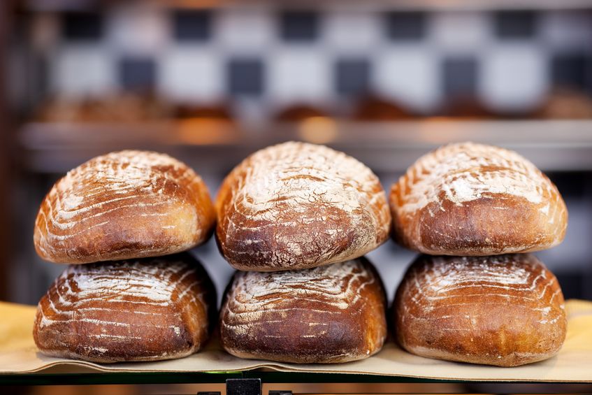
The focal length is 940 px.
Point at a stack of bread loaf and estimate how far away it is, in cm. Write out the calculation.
Pixel: (478, 258)
Edges: (467, 142), (488, 363)
Apparent size = sqrt((488 - 467)^2 + (363 - 142)^2) = 222 px
True size: about 25.0 cm
Distance from the camera = focal length * true size / apparent size = 940 * 25.0 / 222 = 105.9 cm
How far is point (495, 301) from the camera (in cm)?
104.5
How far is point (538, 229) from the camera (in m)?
1.05
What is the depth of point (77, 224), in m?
1.03
